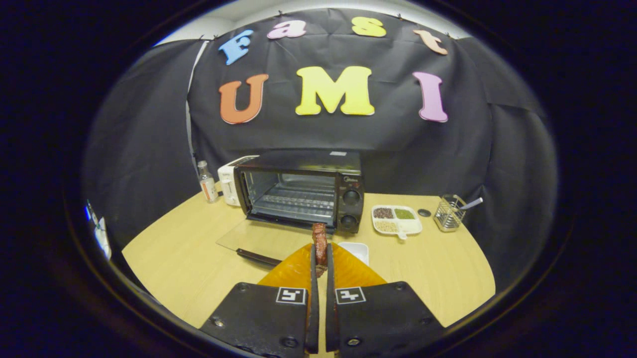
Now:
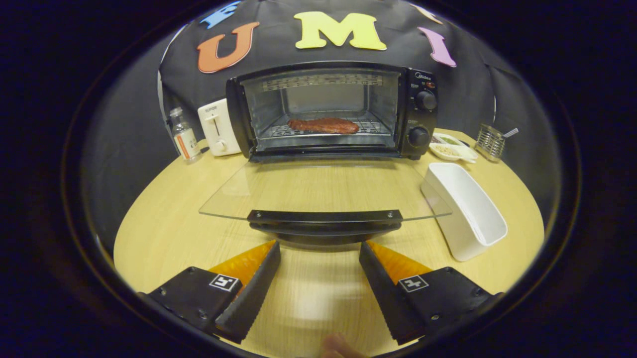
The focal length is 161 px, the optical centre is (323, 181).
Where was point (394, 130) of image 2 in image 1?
[332, 215]
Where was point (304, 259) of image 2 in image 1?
[254, 274]
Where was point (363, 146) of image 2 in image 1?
[312, 222]
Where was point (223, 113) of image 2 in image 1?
[233, 182]
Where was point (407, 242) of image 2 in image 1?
hidden
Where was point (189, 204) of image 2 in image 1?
[208, 234]
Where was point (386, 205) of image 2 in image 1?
hidden
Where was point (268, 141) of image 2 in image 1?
[259, 208]
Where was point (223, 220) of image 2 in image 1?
[226, 248]
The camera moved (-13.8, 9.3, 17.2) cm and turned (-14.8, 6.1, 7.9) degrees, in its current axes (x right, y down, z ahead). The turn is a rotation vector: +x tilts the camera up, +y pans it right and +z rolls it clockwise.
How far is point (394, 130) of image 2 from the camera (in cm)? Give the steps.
Match in image 1: (332, 215)
Lens distortion: too large to triangulate
Estimated depth ≈ 24.5 cm
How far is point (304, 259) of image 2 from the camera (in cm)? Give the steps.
Match in image 1: (254, 274)
Lens distortion: too large to triangulate
Estimated depth ≈ 14.4 cm
